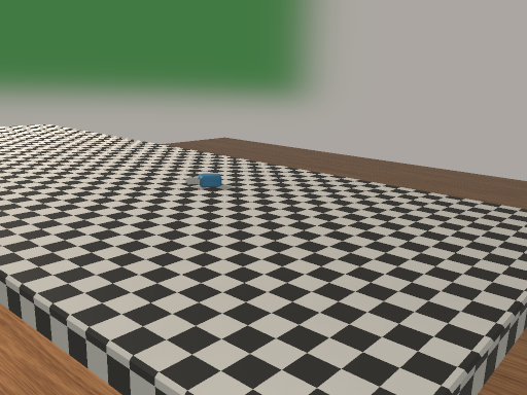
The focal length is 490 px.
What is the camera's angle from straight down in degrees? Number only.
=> 76
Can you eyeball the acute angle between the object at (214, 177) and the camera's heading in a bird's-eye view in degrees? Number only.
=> 72
